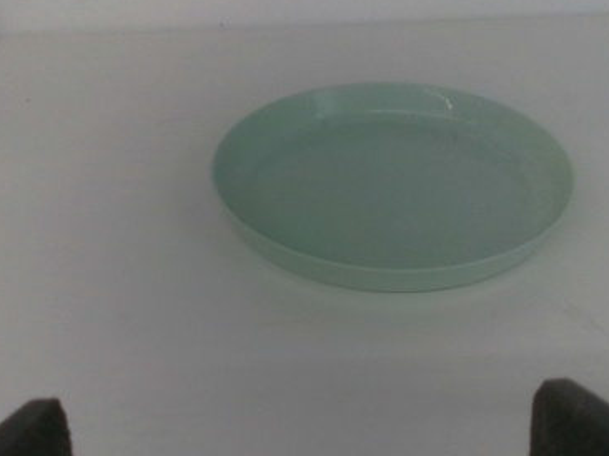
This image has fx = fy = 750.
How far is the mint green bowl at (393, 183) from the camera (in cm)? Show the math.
Physical size ≈ 18.4 cm
Edges: (215, 187), (571, 187)
Apparent size = 571 − 215 = 356 px
Distance = focal length × physical size / apparent size = 750 × 18.4 / 356 = 38.8 cm
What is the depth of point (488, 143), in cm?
44.2
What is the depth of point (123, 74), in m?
0.54
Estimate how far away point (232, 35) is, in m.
0.59
